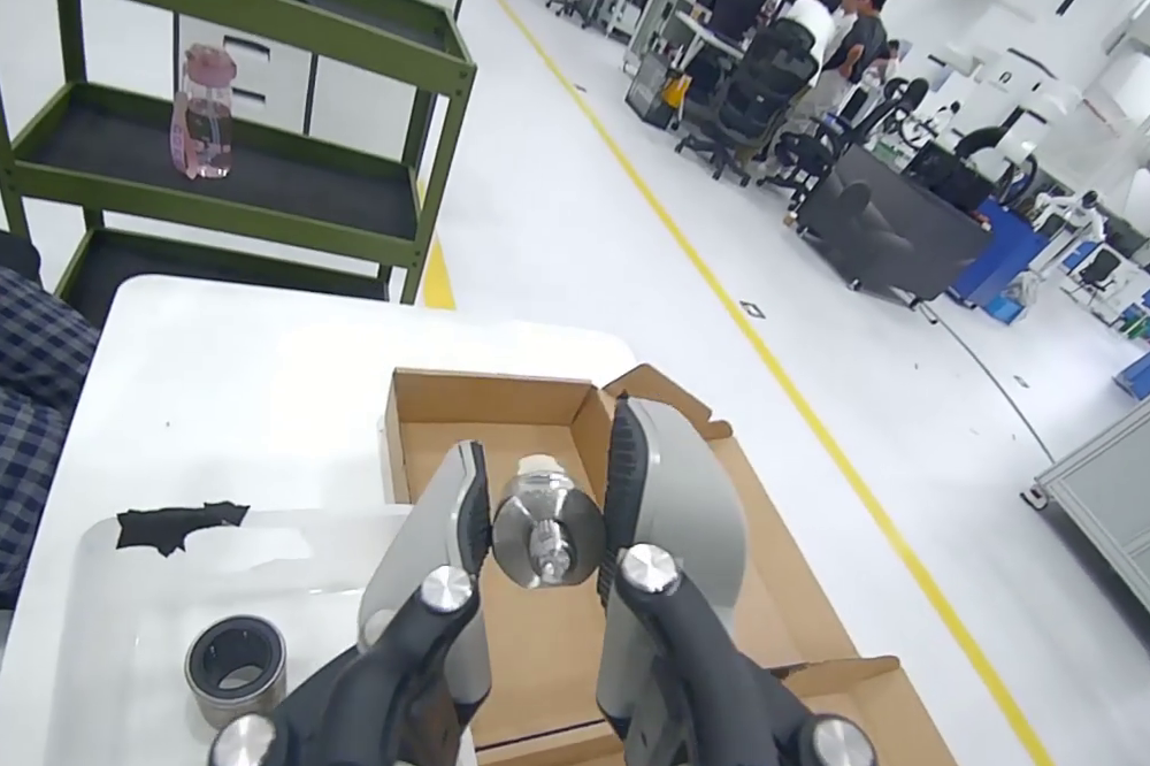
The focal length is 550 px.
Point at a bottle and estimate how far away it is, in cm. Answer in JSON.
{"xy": [200, 139], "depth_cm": 94.5}
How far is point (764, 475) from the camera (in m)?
1.625
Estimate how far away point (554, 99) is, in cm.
334.6
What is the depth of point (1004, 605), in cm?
163.6
